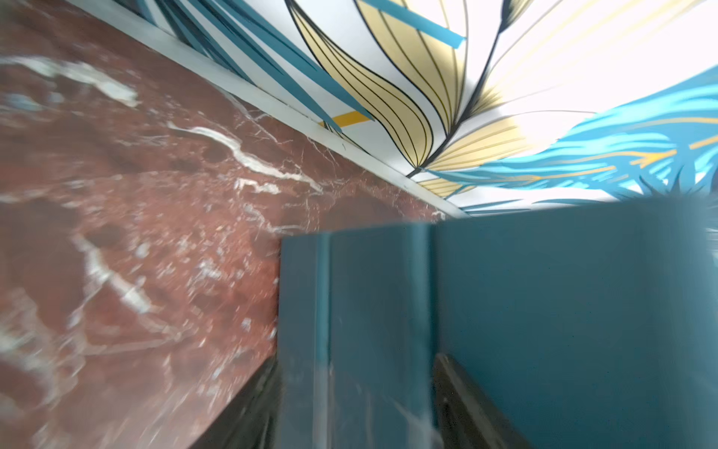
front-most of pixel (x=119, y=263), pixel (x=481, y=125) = pixel (x=119, y=263)
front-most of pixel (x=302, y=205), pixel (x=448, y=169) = pixel (x=302, y=205)
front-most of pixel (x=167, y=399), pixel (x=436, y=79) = pixel (x=167, y=399)
